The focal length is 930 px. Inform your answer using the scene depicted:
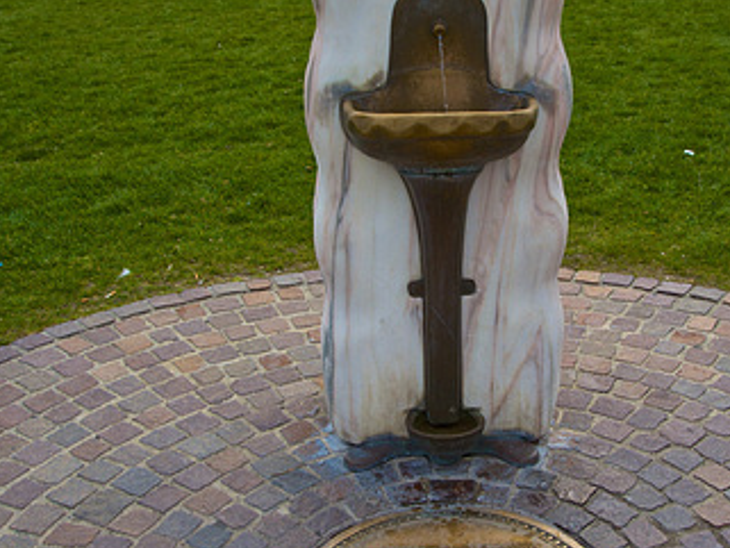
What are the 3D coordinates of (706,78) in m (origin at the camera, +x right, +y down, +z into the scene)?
(3.48, -2.00, 9.24)

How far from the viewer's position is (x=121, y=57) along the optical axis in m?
10.8

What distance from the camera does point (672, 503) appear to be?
3570 millimetres

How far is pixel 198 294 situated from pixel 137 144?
303cm

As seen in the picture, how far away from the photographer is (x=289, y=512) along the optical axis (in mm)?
3675

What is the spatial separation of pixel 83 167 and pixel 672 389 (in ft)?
16.8

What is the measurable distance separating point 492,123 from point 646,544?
1.65 m

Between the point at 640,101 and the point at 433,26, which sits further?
the point at 640,101

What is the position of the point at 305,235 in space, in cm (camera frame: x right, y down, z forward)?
(-38, -25, 617)

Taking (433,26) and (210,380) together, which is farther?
(210,380)

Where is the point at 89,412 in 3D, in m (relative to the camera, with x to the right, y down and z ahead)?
(-1.26, 0.64, 4.43)

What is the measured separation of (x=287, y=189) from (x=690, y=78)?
476 centimetres

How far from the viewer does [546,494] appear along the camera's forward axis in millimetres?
3665

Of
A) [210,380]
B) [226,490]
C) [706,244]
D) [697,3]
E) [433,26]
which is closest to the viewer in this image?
[433,26]

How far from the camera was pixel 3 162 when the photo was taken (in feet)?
25.6

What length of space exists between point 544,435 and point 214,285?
2.44 meters

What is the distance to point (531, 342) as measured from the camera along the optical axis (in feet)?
12.3

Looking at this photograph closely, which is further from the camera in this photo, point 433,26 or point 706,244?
point 706,244

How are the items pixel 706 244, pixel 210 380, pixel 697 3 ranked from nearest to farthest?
pixel 210 380 < pixel 706 244 < pixel 697 3

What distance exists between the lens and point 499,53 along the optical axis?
3308 millimetres

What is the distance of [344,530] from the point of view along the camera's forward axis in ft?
11.6

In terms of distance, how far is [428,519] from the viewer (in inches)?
139

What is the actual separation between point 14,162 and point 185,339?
11.7ft
